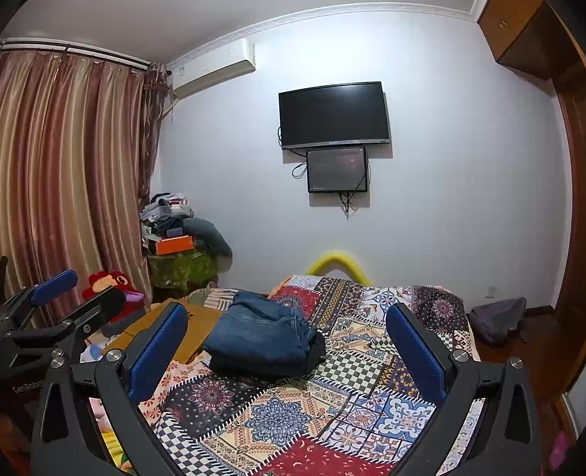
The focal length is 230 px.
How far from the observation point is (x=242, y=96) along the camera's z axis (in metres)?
1.643

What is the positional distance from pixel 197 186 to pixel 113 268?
1024 mm

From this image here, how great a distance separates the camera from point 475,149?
115.9 cm

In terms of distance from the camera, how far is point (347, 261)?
1617 millimetres

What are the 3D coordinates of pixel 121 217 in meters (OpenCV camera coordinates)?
(-1.349, -0.166, 1.505)

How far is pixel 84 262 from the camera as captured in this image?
3.900 ft

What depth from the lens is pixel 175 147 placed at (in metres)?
1.961

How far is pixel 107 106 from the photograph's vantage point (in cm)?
127.0

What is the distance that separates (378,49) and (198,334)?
205.3 cm

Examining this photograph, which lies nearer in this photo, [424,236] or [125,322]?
[125,322]

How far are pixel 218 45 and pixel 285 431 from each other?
255.3 centimetres

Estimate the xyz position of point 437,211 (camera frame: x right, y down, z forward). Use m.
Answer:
(0.964, -0.180, 1.354)

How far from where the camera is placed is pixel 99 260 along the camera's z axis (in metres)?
1.306

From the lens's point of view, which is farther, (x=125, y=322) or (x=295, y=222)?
(x=295, y=222)

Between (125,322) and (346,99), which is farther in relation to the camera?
(346,99)

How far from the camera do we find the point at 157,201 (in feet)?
6.109

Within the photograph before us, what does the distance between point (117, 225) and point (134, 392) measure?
1.927m
